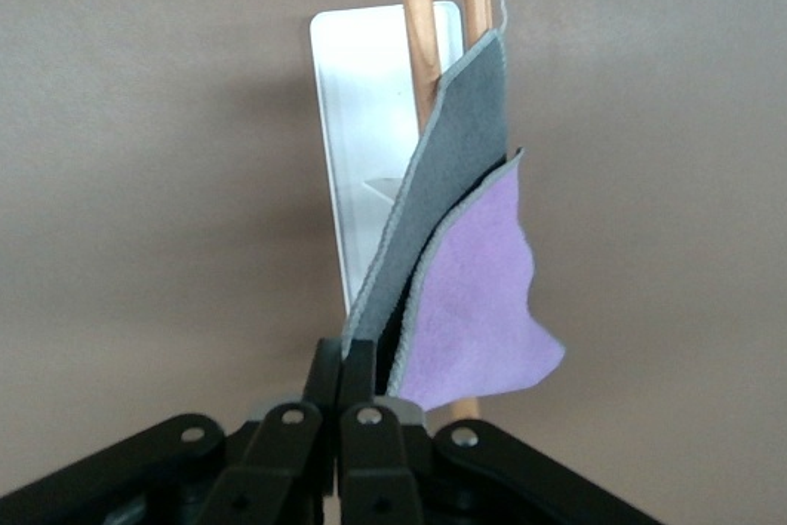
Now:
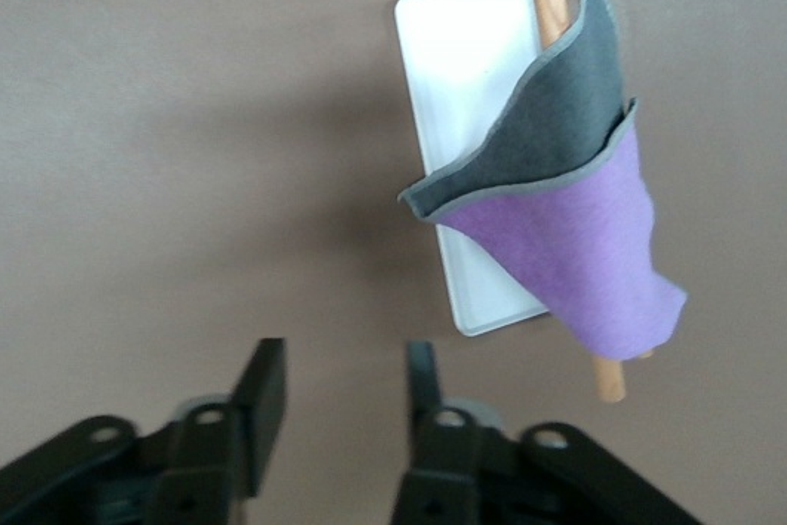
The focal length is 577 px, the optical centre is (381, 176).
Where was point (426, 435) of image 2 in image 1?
on the gripper
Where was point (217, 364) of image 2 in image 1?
[113, 351]
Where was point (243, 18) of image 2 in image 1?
[158, 24]
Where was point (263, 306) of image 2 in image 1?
[162, 300]
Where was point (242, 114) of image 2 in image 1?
[152, 117]
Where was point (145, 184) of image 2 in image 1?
[52, 176]
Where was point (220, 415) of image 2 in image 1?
on the gripper
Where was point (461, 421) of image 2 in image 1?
on the gripper
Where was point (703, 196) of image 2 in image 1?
[611, 227]
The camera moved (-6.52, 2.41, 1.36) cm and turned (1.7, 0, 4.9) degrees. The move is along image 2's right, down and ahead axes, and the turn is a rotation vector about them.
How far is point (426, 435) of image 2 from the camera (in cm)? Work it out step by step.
In image 1: it moves with the camera, so can't triangulate
Estimated depth ≈ 11.2 cm
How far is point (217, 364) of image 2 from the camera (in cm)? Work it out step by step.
In image 1: (113, 351)
Lens distortion: small
Corrected for the turn = (113, 351) rotated by (-1.7, 0, -4.9) degrees = (127, 392)
Parallax in x = 127 − 217 = -90 px
Pixels from centre = 127 − 381 = -254 px
Depth = (focal length × move right − pixels from centre × move ahead) ÷ parallax = (577 × (-6.52) − (-254) × 1.36) ÷ (-90) = (-3762.04 − (-345.44)) ÷ (-90) = -3416.6 ÷ (-90) = 38.0 cm
